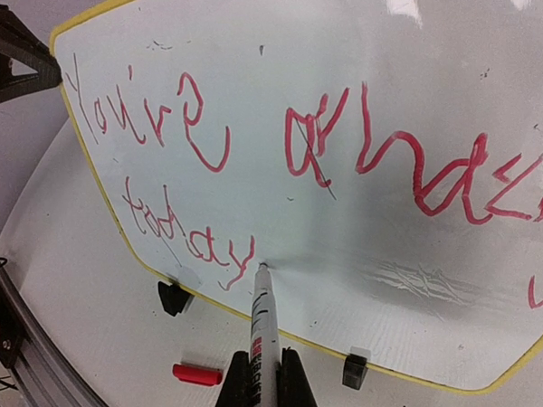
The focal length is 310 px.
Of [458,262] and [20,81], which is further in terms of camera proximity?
[20,81]

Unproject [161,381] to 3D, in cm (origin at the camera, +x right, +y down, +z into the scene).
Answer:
(-9.6, 15.7, 23.2)

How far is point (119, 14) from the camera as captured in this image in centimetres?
10.7

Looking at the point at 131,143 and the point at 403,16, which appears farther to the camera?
the point at 131,143

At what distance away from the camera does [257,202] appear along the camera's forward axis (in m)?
0.134

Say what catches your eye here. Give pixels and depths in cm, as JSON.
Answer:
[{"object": "white marker", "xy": [262, 322], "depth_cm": 10.7}]

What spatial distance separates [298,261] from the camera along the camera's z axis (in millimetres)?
145

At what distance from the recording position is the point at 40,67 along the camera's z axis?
14.8 cm

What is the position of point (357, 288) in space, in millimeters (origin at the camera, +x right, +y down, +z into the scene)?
(39, 39, 135)

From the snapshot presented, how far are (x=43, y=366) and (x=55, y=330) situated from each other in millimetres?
49

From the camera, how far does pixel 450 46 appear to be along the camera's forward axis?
0.063 m

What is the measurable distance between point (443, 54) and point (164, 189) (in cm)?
14.8

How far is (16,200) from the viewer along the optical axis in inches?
18.45

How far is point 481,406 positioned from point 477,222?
0.172m

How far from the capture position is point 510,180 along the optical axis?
73 millimetres

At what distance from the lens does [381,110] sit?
0.084m

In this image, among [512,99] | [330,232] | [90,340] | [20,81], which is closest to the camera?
[512,99]

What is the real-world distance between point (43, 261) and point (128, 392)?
0.778ft
